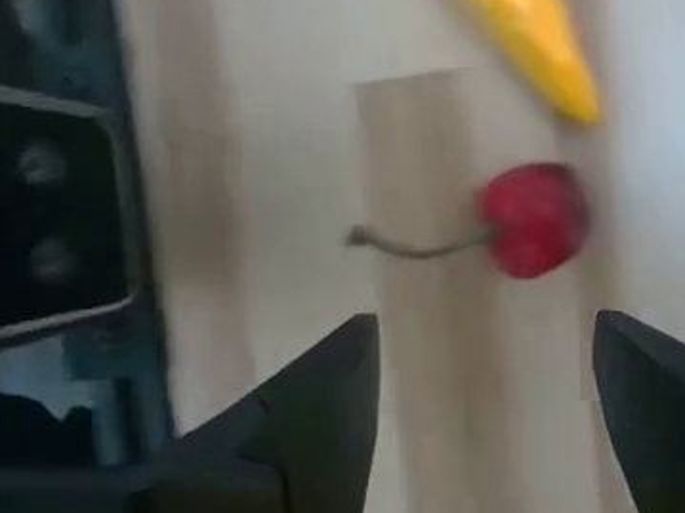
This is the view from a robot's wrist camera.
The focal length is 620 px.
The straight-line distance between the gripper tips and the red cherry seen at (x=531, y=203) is 31 millimeters.
